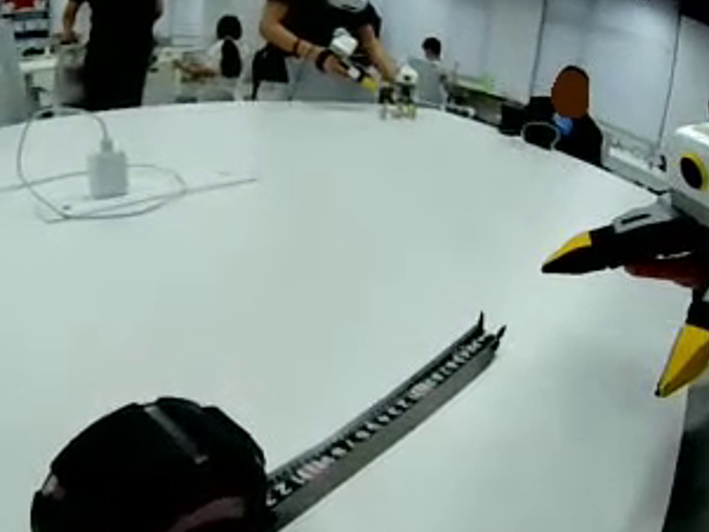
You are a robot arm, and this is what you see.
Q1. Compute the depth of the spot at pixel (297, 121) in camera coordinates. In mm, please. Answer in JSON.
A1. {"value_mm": 1196}

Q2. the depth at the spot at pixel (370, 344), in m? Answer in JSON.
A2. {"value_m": 0.365}

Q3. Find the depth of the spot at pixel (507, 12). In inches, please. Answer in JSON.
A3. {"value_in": 226.2}

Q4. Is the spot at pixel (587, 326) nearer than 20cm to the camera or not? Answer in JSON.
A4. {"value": false}

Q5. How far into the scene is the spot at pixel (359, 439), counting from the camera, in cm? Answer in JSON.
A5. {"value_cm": 26.1}

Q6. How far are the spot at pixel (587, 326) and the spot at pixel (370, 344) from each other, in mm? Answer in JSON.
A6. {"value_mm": 261}

